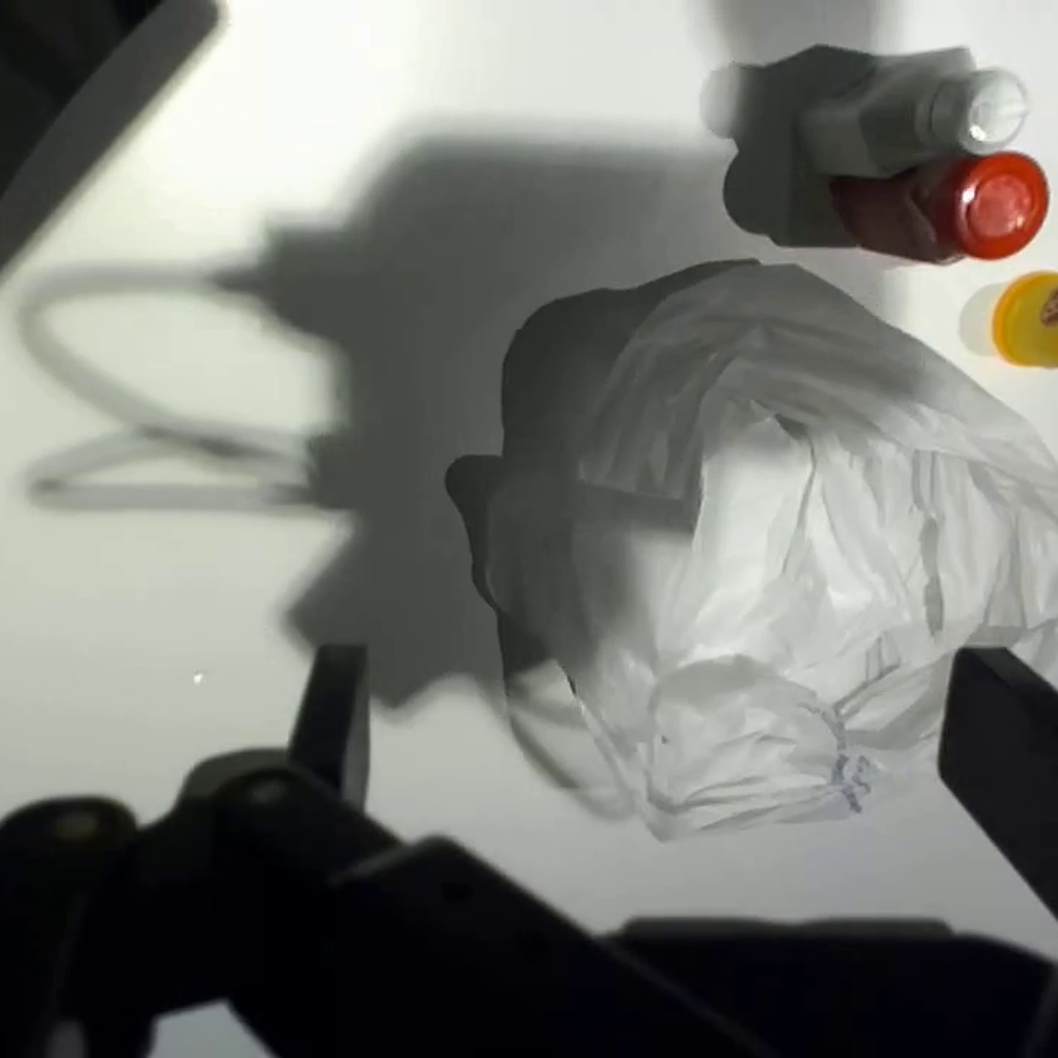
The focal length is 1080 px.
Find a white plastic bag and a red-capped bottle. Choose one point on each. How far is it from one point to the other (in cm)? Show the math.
White plastic bag: at (782, 516), depth: about 57.5 cm
Red-capped bottle: at (952, 210), depth: about 46.2 cm
Difference across the image: about 13.5 cm
Depth difference = 57.5 - 46.2 = 11.3 cm
Straight-line distance = sqrt(difference across the image^2 + depth difference^2) = sqrt(13.5^2 + 11.3^2) = 17.6 cm
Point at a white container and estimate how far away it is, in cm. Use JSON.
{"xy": [932, 108], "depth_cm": 45.5}
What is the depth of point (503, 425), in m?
0.568
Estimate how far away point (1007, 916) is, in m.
0.749
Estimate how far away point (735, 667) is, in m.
0.570
